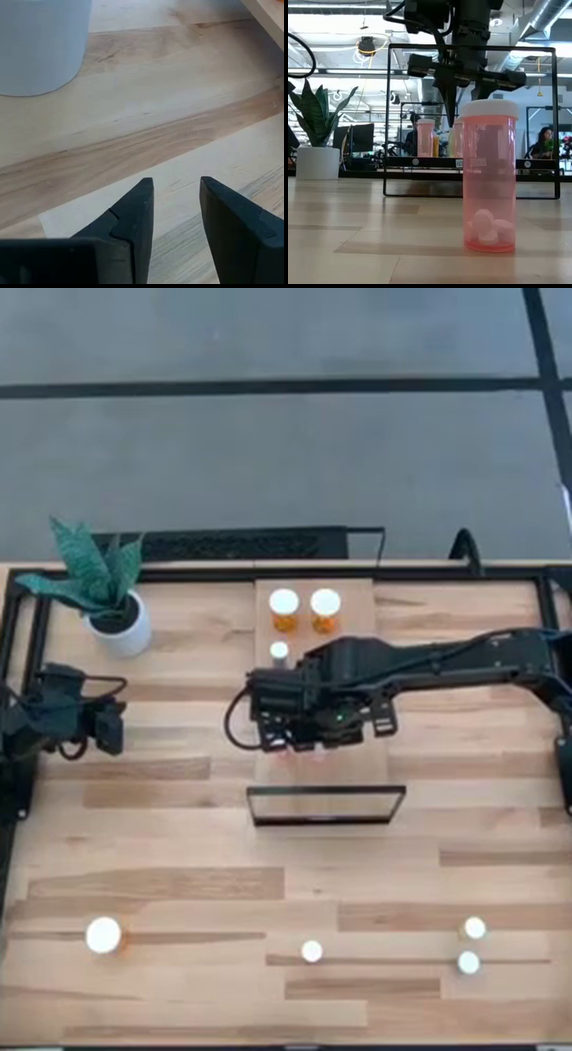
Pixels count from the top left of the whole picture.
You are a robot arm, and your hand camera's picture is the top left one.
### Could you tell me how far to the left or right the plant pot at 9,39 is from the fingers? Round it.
0.08 m left.

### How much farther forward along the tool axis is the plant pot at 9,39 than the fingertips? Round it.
Roughly 0.04 m.

